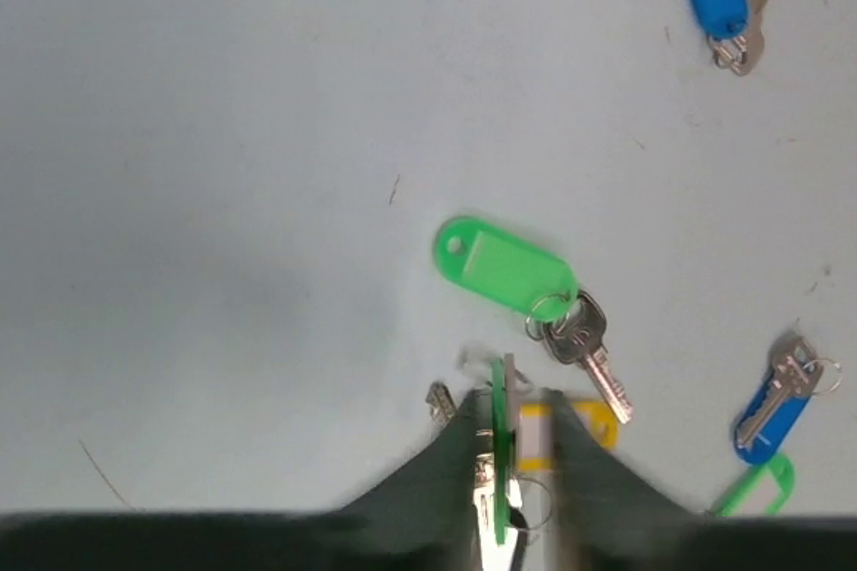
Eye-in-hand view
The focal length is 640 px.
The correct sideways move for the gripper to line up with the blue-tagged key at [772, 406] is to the right.
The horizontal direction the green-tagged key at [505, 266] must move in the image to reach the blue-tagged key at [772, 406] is right.
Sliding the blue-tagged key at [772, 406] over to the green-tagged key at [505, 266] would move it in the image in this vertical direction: up.
